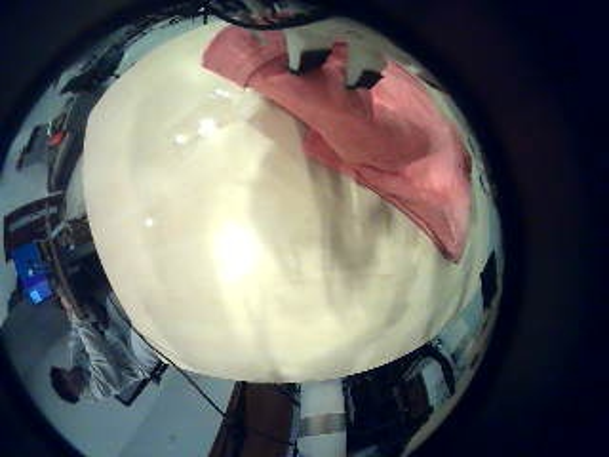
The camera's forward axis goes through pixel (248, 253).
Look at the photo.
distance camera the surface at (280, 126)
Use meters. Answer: 0.097 meters
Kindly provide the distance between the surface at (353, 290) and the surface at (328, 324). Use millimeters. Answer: 55 millimeters
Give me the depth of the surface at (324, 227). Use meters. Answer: 0.120 meters
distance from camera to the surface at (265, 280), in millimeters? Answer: 151 millimeters
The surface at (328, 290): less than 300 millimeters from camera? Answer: Yes
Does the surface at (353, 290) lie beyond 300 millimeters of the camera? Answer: No
